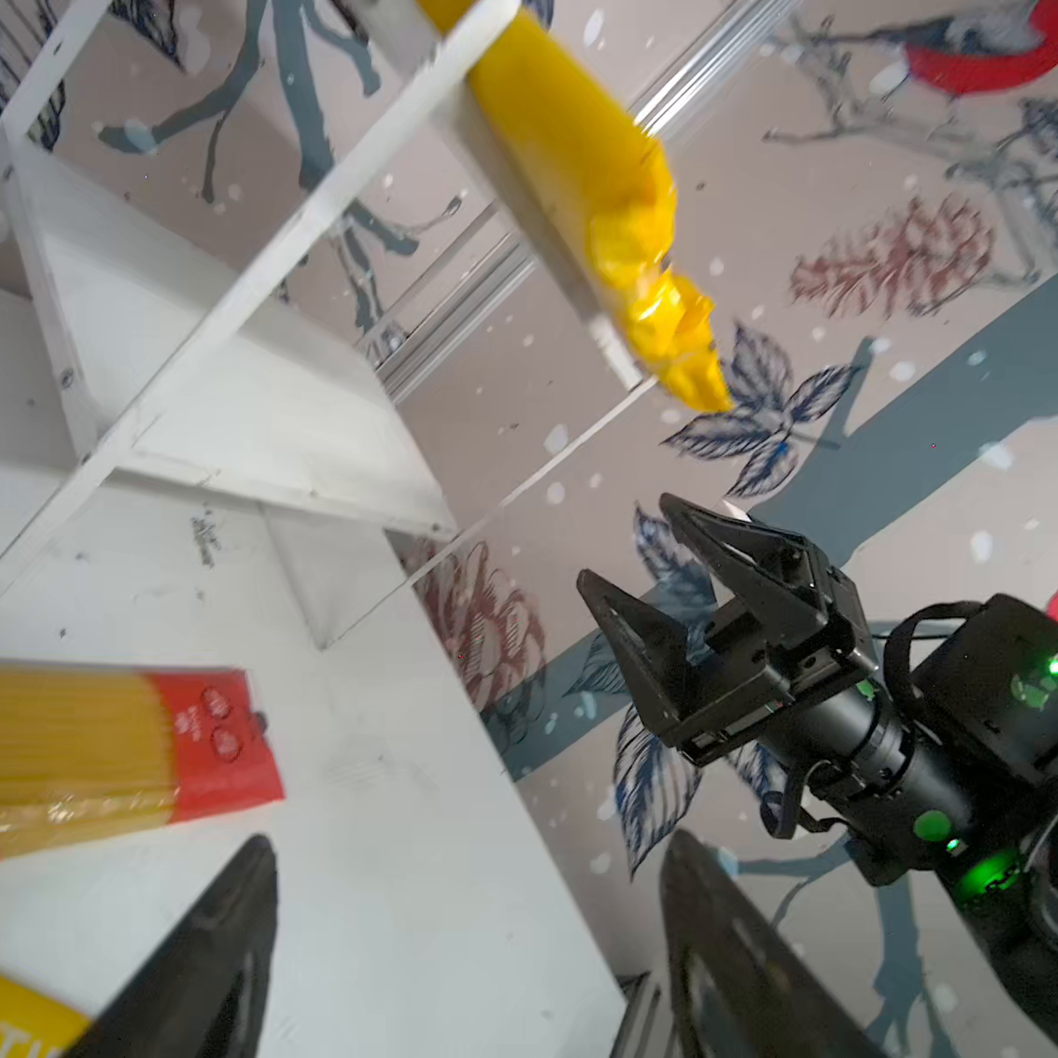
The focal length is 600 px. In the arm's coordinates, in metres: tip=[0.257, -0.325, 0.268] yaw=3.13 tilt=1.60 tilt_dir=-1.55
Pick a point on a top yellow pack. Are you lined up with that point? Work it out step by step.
Top yellow pack: pixel (596, 170)
Where the gripper would land if lowered straight down: below the image
Offset right in the image ≈ -0.048 m
Offset up in the image ≈ 0.116 m
Image right, in the arm's axes = (cos(yaw), sin(yaw)) = (cos(3.13), sin(3.13)) = (-1.000, 0.012)
Image up, in the arm's axes = (-sin(yaw), cos(yaw)) = (-0.012, -1.000)
Move = offset right * image right + offset up * image up = -0.048 * (-1.000, 0.012) + 0.116 * (-0.012, -1.000) = (0.047, -0.117) m
New position = tip + move = (0.257, -0.325) + (0.047, -0.117) = (0.304, -0.442) m
Distance to move = sqrt(0.047^2 + (-0.117)^2) = 0.126 m
Lined up (within 0.02 m)? 0.126 >= 0.02, so no
